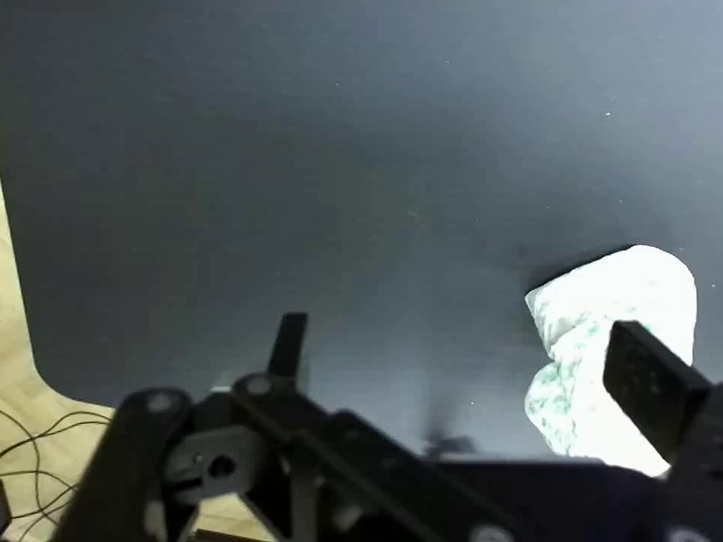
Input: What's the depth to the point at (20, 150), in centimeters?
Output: 57 centimeters.
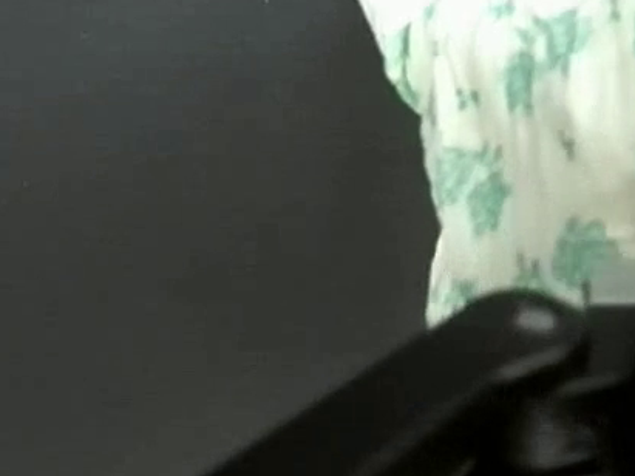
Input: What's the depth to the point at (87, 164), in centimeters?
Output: 39 centimeters.
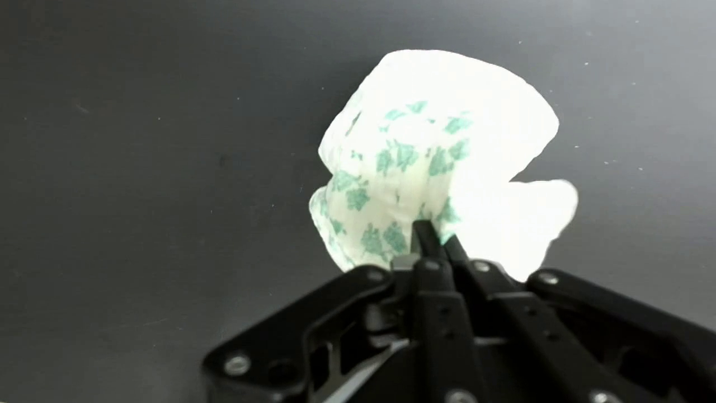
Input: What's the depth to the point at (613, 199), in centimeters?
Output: 31 centimeters.
